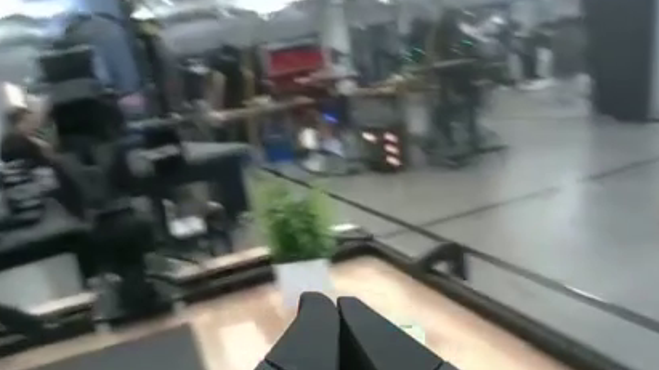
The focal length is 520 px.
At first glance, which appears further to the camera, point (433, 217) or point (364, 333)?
point (433, 217)

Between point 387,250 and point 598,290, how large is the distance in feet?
5.49

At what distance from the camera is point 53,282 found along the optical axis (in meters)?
0.95

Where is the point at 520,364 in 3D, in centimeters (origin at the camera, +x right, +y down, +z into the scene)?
(17.8, 16.8, 49.1)

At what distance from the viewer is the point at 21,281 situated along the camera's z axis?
94.1cm

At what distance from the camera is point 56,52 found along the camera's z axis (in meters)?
0.53

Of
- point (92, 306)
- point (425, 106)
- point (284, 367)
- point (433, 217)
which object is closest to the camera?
point (284, 367)

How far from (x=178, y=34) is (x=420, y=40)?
206.9 centimetres

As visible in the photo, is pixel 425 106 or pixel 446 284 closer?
pixel 446 284

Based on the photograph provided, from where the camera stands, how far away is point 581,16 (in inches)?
186.50

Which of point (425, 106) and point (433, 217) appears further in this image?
point (425, 106)

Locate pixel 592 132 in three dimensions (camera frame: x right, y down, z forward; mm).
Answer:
(2094, -413, 4393)

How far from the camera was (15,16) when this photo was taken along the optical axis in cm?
349.9

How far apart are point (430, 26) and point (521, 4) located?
819mm

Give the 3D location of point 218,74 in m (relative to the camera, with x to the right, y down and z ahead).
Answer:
(-0.855, -0.845, 4.025)

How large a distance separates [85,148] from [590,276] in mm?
2237

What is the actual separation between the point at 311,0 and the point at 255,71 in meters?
0.77

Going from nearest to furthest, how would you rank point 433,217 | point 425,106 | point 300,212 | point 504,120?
1. point 300,212
2. point 433,217
3. point 425,106
4. point 504,120

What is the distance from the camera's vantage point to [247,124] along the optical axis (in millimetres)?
4442

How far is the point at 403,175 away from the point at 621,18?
209.1 centimetres

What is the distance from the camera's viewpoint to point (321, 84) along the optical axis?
15.392 ft

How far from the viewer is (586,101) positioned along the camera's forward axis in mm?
4900

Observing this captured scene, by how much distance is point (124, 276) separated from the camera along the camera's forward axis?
70.0 cm
